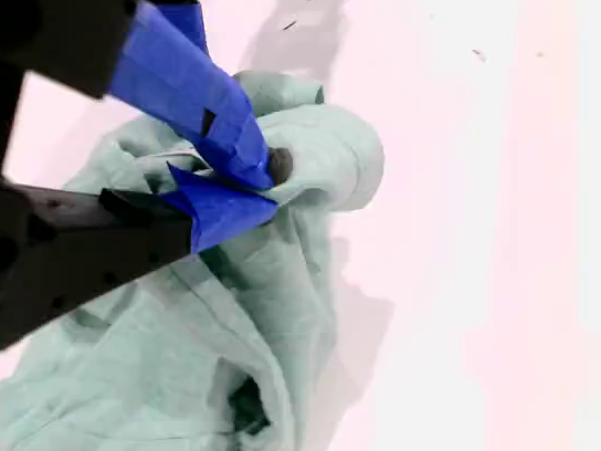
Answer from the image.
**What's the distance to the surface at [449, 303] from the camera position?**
~16.0 cm

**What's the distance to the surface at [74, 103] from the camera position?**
~27.6 cm

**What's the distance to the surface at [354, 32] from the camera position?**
~22.1 cm

